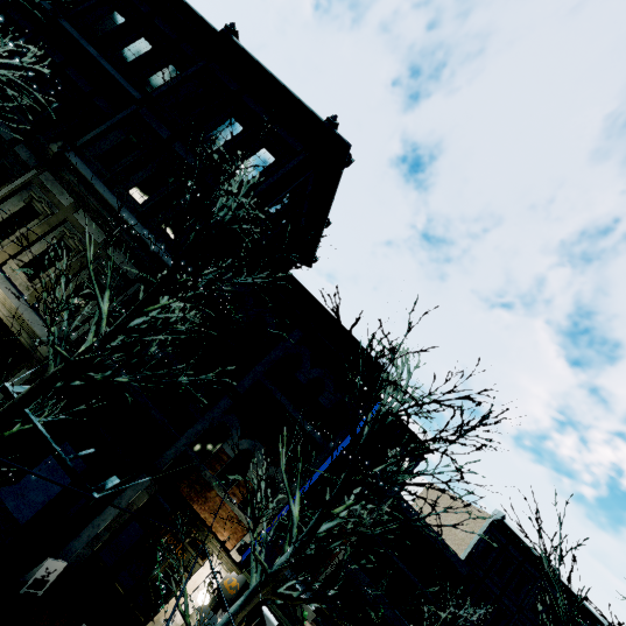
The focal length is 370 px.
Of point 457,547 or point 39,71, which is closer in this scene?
point 39,71

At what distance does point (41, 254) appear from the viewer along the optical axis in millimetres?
10797

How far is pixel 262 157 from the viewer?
1229 centimetres

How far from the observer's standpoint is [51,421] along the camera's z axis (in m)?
8.13

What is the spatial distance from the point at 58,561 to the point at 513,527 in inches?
1255

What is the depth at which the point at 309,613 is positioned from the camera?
2261cm

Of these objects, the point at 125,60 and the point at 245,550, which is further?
the point at 125,60

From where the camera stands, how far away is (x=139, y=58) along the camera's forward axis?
42.2 ft

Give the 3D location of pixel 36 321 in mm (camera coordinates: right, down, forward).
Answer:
(-7586, 183, 10076)

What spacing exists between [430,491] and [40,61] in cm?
4709

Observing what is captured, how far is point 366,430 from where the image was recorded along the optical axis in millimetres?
8010

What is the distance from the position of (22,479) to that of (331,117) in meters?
14.7

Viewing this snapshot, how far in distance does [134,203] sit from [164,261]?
2.40 meters

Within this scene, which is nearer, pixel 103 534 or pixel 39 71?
pixel 103 534

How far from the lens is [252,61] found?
40.1ft

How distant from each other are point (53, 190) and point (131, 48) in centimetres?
639

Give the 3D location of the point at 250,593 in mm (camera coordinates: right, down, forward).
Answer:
(-1181, 5172, 7248)

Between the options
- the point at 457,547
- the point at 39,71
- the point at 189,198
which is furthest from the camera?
the point at 457,547

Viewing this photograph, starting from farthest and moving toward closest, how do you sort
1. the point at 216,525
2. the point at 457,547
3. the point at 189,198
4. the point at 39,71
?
the point at 457,547
the point at 39,71
the point at 216,525
the point at 189,198

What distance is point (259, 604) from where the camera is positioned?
289 inches

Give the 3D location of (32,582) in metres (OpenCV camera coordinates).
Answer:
(-6.39, 6.07, 8.73)

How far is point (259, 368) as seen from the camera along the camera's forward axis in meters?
10.9

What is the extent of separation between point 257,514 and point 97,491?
329 cm
